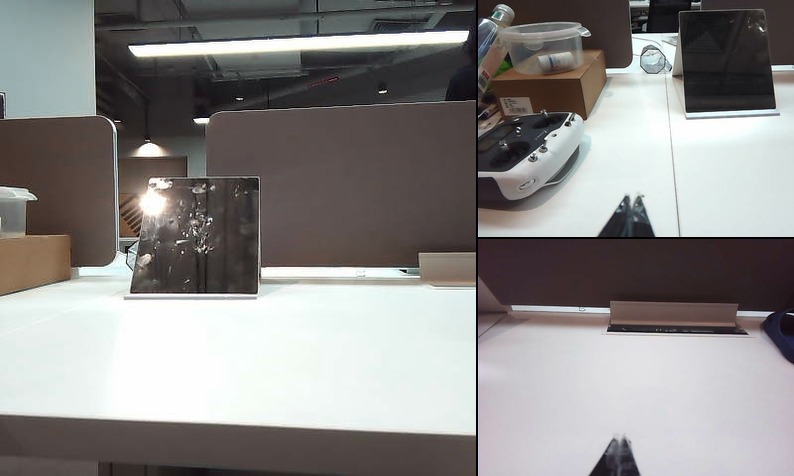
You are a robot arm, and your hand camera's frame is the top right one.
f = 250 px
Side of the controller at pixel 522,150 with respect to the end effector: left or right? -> left
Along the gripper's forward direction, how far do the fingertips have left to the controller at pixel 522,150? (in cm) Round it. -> 19 cm
